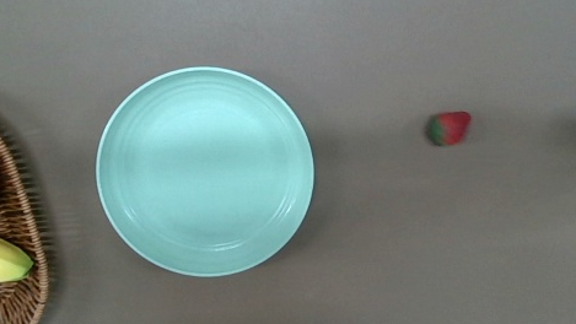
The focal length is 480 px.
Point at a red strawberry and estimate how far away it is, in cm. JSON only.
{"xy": [446, 130], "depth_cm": 45.5}
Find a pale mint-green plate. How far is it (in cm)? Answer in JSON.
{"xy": [205, 166], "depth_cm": 45.2}
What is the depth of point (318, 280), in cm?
48.6
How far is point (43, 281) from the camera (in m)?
0.441
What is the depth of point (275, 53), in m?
0.435
